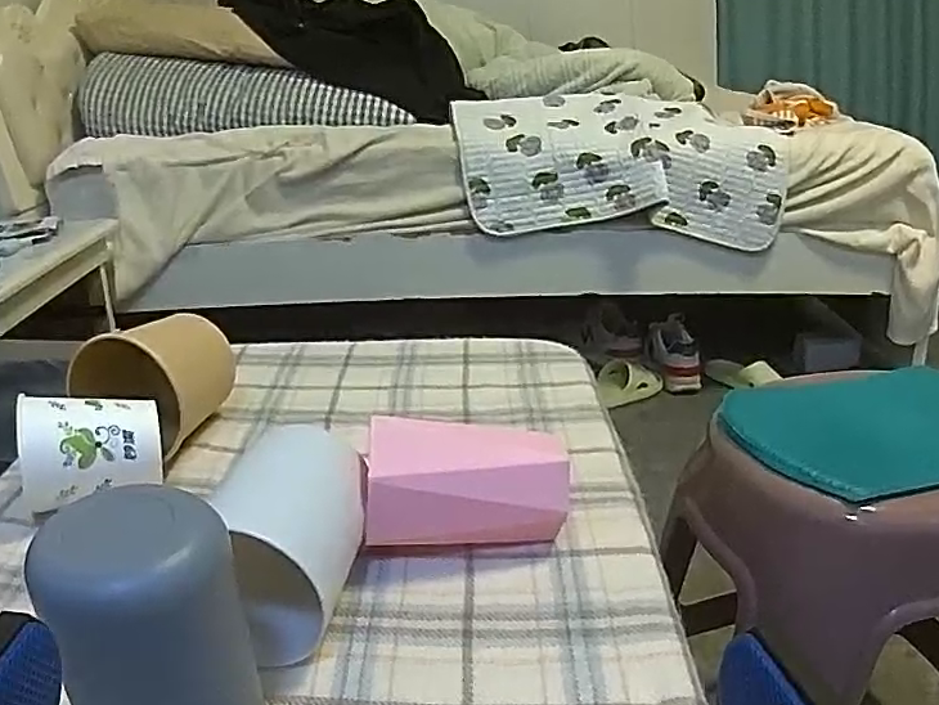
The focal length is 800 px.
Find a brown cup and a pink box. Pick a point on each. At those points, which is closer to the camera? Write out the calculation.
Brown cup: pixel (175, 362), depth ≈ 47.1 cm
Pink box: pixel (440, 484), depth ≈ 36.1 cm
Comparison: 36.1 < 47.1
Closer: pink box
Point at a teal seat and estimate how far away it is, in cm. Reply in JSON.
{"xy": [861, 438], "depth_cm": 54.1}
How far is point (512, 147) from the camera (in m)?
1.495
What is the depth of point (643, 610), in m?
0.334
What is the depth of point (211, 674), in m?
0.238
